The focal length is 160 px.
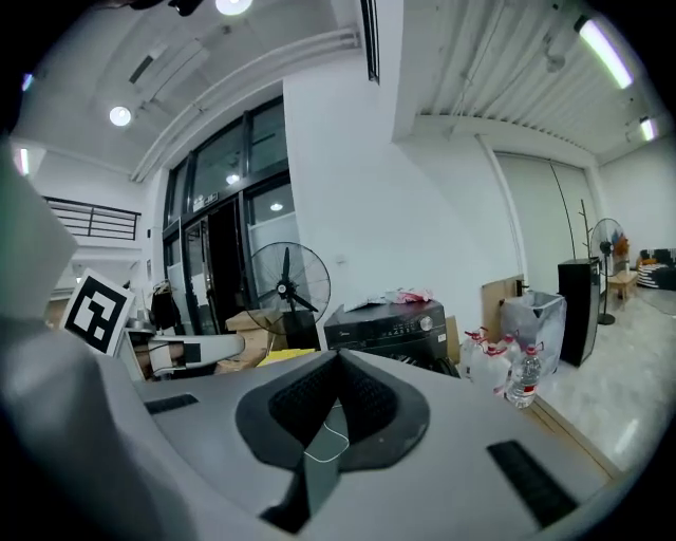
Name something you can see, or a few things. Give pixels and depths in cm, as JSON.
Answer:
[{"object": "washing machine", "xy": [385, 321], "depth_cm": 68.7}]

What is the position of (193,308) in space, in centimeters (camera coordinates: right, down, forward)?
(-258.8, 62.3, 223.9)

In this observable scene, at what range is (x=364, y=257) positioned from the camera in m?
1.452

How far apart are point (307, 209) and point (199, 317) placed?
8.741 ft

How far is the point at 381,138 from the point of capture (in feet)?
4.549

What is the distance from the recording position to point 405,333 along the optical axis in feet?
2.194

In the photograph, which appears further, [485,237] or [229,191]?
[229,191]

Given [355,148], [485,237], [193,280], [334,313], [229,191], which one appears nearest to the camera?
[334,313]

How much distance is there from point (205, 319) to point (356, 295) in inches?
102.35

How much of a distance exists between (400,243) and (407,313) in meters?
0.878

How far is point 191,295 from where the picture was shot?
224.8cm

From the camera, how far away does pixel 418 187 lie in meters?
1.345

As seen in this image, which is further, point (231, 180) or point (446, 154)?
point (231, 180)

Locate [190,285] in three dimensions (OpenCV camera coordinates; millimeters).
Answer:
(-2657, 228, 2254)

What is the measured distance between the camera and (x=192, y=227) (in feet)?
7.220

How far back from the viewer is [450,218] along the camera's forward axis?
130.0 centimetres

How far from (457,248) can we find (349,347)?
53.01 inches

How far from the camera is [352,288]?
58.30 inches
